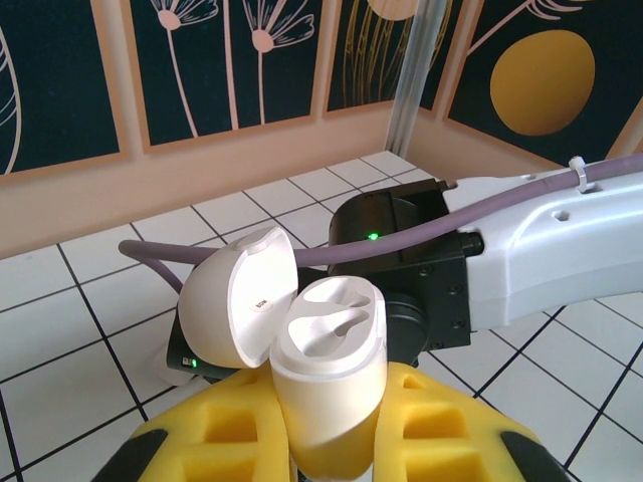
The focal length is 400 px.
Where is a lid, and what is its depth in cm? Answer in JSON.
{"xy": [235, 300], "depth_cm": 7.3}
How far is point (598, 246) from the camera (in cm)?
16.2
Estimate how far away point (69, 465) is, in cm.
33.9
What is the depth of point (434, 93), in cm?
86.6
